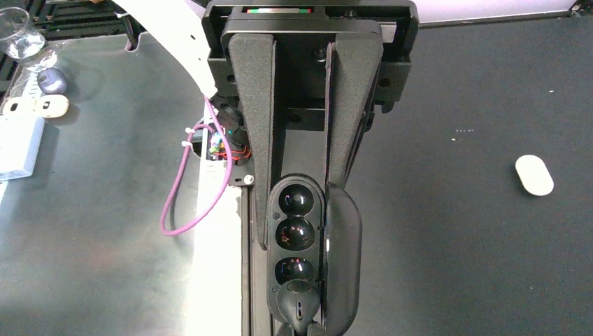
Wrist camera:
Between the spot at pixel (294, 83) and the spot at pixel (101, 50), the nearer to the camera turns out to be the spot at pixel (294, 83).
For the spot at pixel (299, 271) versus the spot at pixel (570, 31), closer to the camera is the spot at pixel (299, 271).
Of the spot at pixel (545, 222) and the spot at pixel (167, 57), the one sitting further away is the spot at pixel (167, 57).
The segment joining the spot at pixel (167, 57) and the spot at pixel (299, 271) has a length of 641mm.
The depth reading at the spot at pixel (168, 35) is 381mm.
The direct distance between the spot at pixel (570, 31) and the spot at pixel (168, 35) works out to 787mm.
